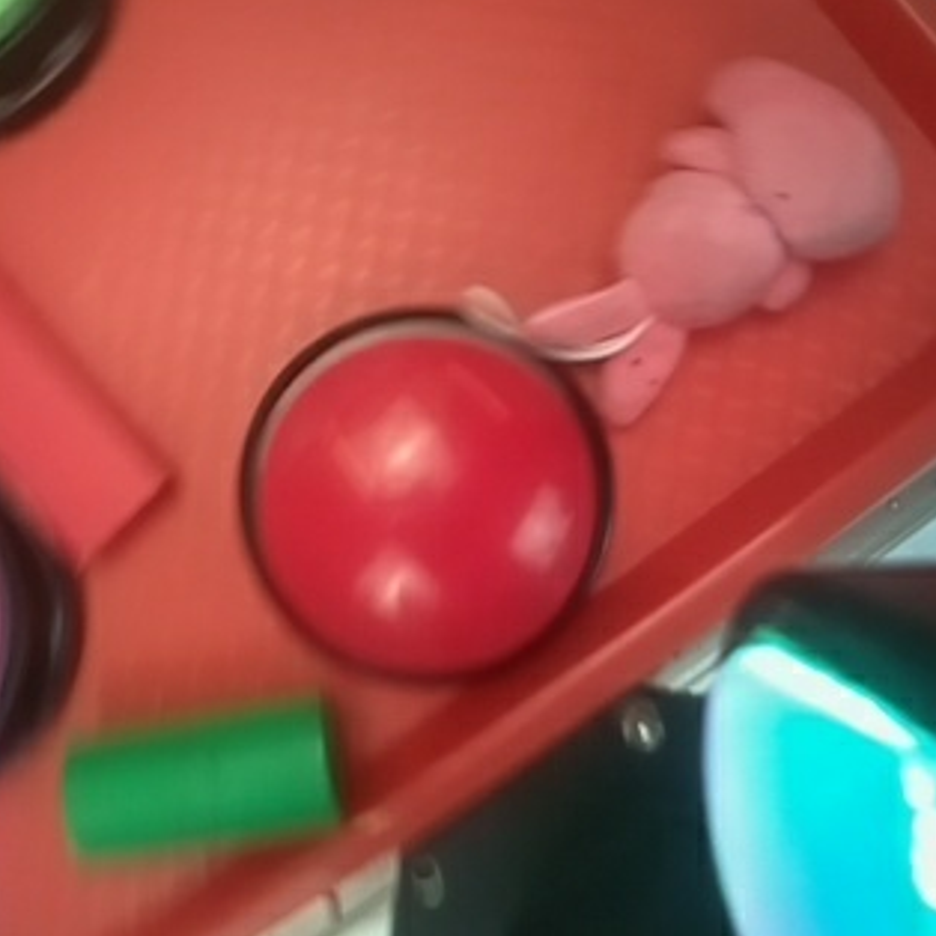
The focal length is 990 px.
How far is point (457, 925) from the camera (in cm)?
21.5
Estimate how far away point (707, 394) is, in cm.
24.0
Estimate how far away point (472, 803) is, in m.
0.223
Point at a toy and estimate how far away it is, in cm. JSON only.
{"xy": [782, 186], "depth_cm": 21.5}
